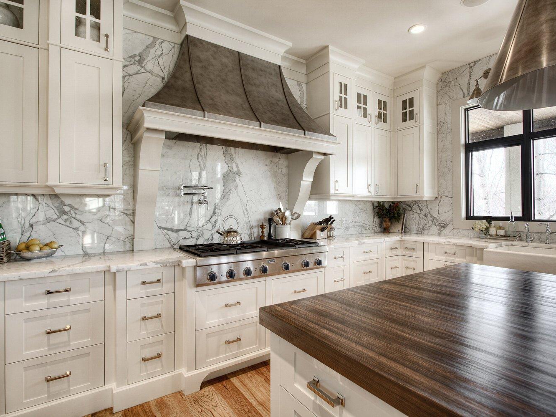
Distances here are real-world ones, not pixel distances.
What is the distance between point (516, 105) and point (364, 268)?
252 centimetres

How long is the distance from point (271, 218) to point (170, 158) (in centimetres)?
119

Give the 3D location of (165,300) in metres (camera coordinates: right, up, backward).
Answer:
(-0.79, -0.64, -2.17)

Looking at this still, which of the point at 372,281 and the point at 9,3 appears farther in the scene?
the point at 372,281

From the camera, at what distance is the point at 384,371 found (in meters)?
0.62

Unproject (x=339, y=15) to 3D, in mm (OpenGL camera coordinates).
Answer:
(557, 1759, -2782)

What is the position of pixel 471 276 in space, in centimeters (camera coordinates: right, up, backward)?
(92, -33, -144)

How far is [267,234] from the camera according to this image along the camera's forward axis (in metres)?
3.30

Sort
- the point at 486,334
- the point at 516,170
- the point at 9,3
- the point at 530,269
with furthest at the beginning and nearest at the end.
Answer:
the point at 516,170 → the point at 530,269 → the point at 9,3 → the point at 486,334

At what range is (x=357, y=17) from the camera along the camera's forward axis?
2.82 metres

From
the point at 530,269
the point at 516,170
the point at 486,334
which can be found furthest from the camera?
the point at 516,170

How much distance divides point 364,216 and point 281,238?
5.17 feet

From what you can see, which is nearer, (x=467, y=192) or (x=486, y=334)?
(x=486, y=334)

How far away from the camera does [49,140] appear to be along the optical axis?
2.04 m

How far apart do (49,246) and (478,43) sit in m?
4.38

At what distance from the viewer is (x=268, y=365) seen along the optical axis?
2590mm

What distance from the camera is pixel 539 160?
3232 mm

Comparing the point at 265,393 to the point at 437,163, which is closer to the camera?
the point at 265,393

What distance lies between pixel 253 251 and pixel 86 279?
1.12 meters

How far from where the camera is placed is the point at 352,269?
3.29 m

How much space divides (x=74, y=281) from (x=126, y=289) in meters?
0.29

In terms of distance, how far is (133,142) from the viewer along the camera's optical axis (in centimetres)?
258

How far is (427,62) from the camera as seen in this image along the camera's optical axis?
3.69 m
